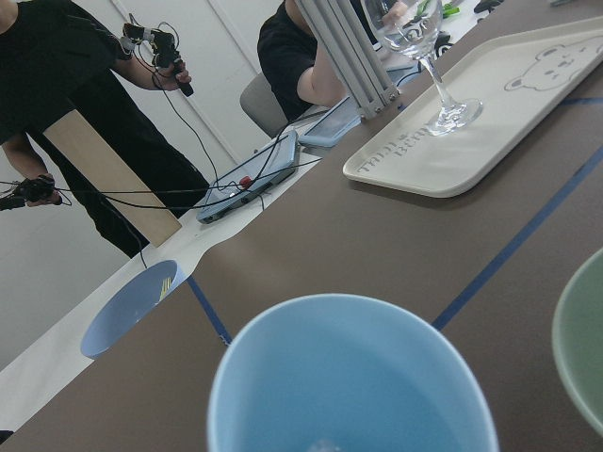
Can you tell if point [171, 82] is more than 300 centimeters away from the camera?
no
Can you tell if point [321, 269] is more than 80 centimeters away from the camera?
no
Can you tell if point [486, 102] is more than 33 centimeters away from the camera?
yes
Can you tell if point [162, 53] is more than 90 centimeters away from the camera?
yes
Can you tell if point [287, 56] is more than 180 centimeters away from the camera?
no
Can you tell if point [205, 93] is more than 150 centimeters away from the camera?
yes
